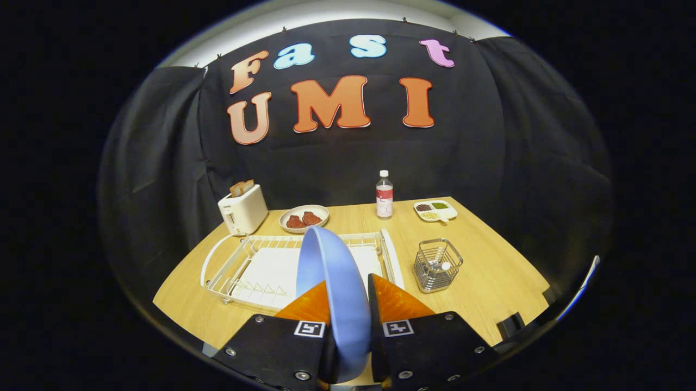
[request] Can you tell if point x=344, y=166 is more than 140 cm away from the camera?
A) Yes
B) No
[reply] B
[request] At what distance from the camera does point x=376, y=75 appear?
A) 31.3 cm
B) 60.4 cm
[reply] B
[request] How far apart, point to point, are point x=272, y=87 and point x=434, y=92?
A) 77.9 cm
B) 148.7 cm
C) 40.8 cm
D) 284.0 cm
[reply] A
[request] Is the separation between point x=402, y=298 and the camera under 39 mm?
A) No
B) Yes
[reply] A
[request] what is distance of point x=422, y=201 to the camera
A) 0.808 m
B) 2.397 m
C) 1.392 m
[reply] A
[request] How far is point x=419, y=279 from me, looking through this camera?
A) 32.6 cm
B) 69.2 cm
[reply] A
